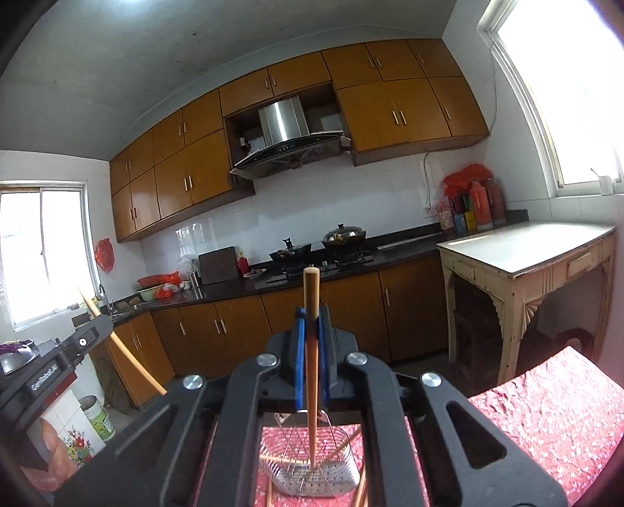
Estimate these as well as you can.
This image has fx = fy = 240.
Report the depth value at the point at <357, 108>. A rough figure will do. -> 1.5 m
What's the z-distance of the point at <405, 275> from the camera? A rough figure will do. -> 1.4 m
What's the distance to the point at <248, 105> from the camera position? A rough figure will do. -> 1.6 m
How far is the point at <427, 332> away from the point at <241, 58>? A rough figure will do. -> 2.7 m
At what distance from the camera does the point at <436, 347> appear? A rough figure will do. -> 1.4 m
